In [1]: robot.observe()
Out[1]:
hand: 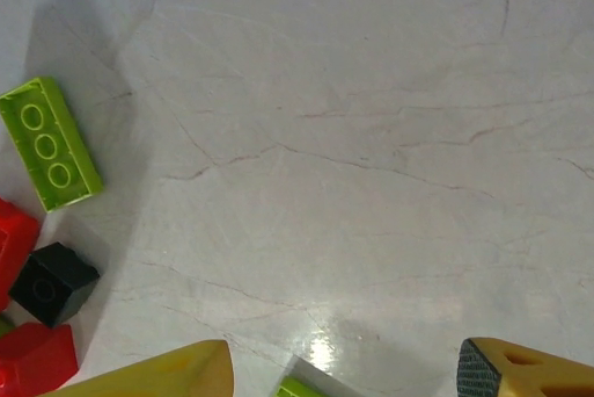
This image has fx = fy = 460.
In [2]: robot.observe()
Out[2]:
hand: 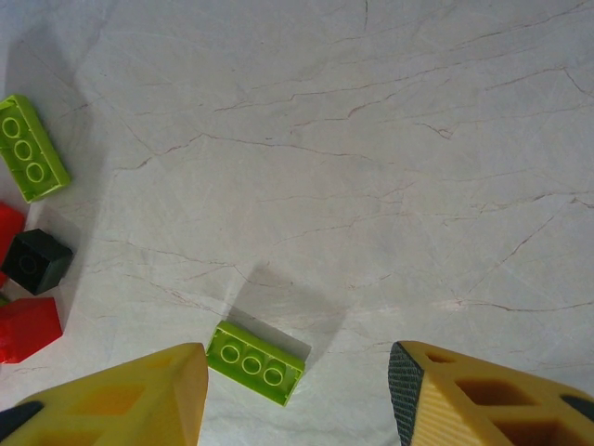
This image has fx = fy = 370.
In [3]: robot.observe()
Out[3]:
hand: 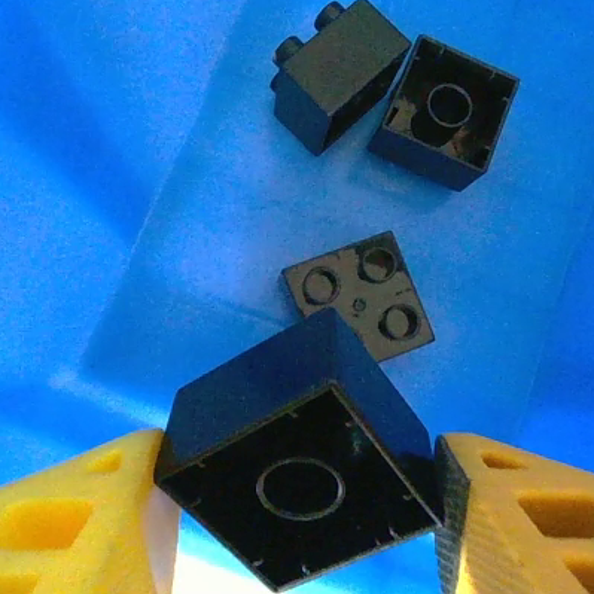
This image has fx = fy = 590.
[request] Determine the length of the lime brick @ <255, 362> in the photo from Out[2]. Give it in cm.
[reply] I make the lime brick @ <255, 362> in the photo from Out[2] about 6.5 cm.
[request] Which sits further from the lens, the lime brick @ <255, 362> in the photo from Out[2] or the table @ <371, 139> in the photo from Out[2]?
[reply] Probably the lime brick.
